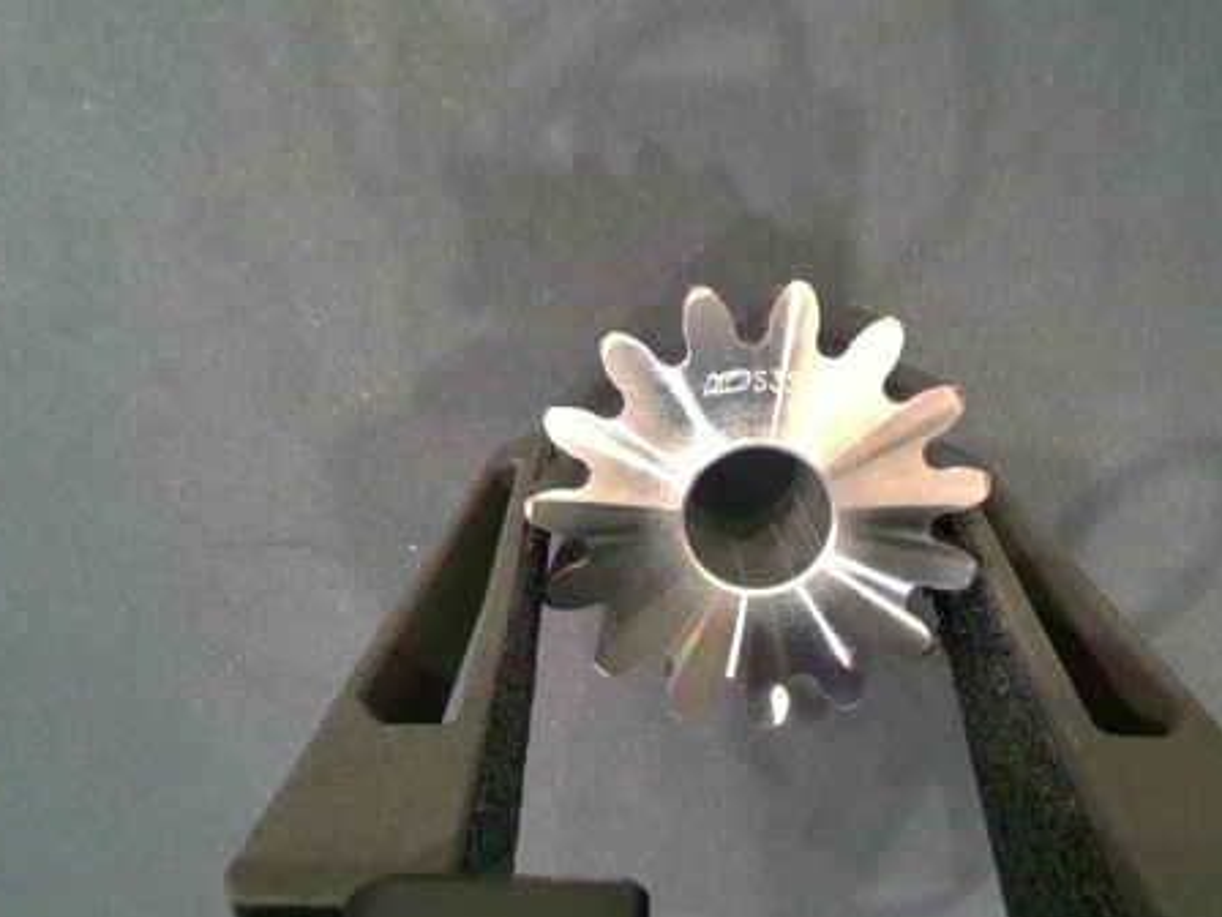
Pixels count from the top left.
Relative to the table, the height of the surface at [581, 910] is 9.4 cm.
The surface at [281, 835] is 8.6 cm above the table.
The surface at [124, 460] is 0.0 cm above the table.
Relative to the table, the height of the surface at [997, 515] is 4.9 cm.
